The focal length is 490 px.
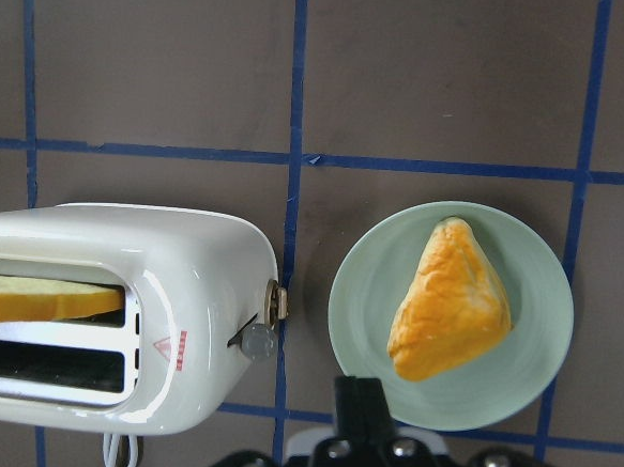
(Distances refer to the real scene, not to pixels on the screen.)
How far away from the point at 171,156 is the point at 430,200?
23.1 centimetres

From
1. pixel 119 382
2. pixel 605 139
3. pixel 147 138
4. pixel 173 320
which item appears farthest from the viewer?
pixel 147 138

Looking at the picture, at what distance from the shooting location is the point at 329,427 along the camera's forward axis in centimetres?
46.6

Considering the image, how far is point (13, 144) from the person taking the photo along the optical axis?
0.46m

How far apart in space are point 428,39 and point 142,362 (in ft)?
1.05

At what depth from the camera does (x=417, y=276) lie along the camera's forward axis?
400 millimetres

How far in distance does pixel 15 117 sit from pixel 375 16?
13.25 inches

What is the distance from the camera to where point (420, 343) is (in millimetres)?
395

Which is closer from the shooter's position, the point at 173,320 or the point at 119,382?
the point at 173,320

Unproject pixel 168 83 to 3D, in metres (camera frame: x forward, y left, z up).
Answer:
(0.433, 0.125, 0.131)

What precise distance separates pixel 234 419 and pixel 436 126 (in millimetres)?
328

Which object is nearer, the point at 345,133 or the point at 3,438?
the point at 345,133

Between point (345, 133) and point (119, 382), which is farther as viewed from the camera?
point (345, 133)

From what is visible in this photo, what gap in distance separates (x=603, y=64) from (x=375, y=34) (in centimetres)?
18.2

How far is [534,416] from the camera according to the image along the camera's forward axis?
43.7 centimetres

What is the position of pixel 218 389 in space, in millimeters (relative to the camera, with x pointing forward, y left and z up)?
(304, 57, -95)

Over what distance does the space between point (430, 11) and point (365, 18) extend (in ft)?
0.17

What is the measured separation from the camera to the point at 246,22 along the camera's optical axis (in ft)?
1.36

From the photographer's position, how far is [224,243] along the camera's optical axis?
0.34 metres

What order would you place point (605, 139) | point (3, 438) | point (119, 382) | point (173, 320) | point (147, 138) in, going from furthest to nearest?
point (3, 438)
point (147, 138)
point (605, 139)
point (119, 382)
point (173, 320)

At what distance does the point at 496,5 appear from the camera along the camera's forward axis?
386mm

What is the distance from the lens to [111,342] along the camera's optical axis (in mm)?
302

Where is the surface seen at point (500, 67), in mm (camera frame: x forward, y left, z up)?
(393, -152, 134)
